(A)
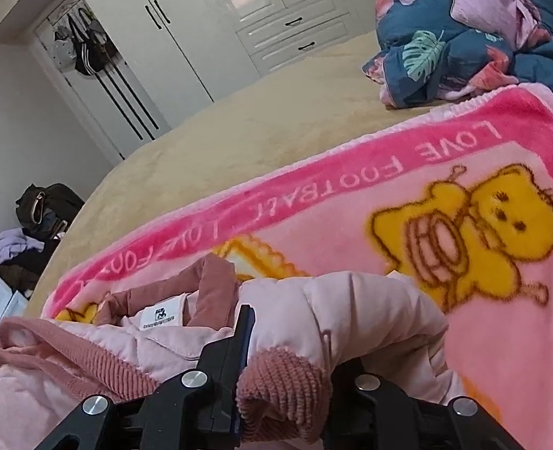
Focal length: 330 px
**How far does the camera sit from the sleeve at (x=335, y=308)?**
Approximately 0.09 metres

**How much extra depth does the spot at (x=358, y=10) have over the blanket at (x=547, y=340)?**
Approximately 1.76 metres

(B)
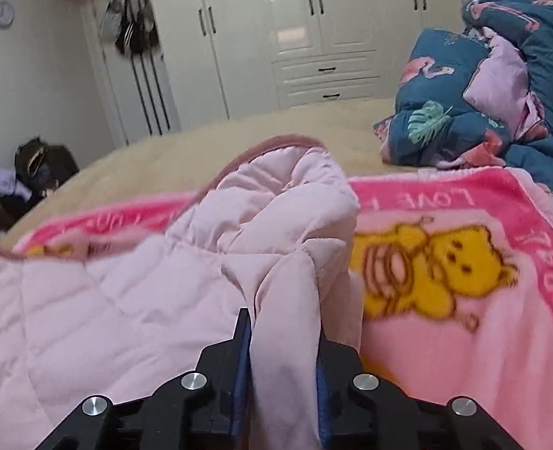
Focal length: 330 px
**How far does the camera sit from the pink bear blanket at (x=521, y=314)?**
Approximately 0.23 metres

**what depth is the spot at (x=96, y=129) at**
Approximately 2.80 metres

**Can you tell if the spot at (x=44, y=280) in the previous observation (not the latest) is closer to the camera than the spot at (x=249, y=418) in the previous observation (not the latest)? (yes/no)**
No

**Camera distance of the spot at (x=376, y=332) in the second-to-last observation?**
Approximately 0.09 metres

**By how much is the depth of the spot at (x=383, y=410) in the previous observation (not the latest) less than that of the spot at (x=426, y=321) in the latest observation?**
0.20 metres

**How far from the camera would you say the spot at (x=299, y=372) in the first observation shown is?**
Approximately 0.07 metres

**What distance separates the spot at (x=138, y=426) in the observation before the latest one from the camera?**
Approximately 0.06 metres

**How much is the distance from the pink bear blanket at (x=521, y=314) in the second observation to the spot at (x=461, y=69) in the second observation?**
Approximately 0.63 metres

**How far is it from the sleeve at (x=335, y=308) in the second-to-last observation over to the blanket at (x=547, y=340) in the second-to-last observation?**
Approximately 0.21 metres

